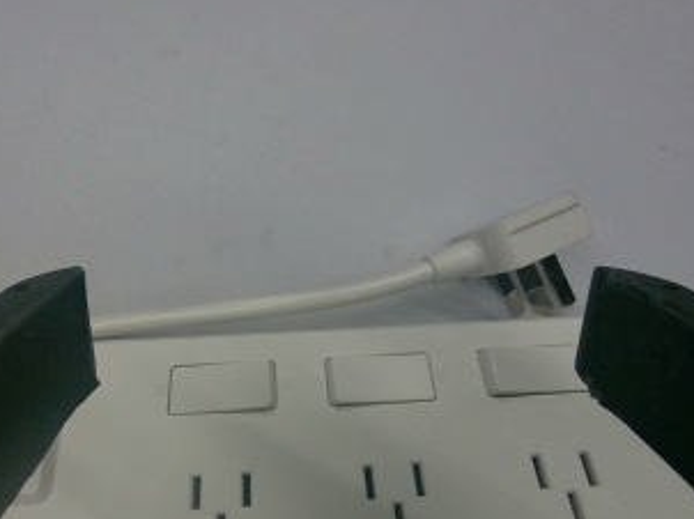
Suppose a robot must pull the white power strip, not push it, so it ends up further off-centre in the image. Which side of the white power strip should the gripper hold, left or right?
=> right
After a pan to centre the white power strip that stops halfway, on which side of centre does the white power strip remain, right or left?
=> right
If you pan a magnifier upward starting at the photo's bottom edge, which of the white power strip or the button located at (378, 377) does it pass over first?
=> the white power strip
